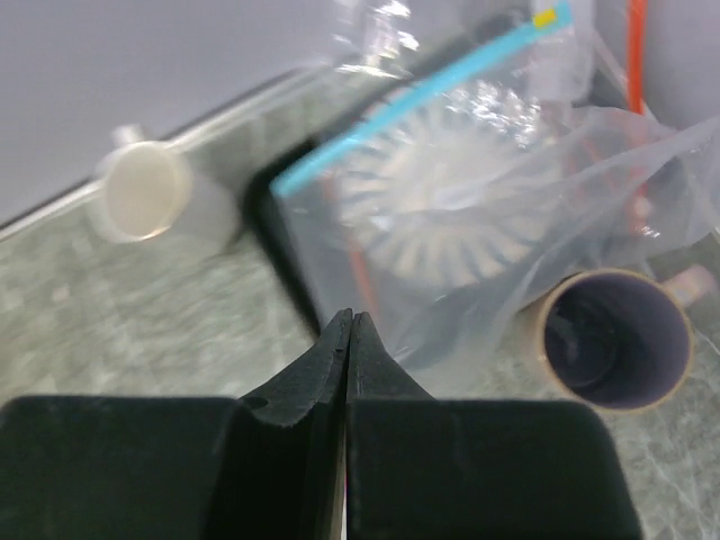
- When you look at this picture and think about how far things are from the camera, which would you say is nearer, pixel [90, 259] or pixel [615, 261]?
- pixel [615, 261]
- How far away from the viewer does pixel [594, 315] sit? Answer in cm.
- 36.5 cm
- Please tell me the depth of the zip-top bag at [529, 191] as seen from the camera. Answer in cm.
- 38.9 cm
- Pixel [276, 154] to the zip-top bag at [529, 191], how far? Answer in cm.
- 25.3 cm
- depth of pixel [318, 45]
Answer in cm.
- 44.5 cm
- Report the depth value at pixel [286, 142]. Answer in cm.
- 45.9 cm
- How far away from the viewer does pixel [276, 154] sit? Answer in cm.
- 45.9 cm
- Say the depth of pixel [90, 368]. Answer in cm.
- 45.5 cm
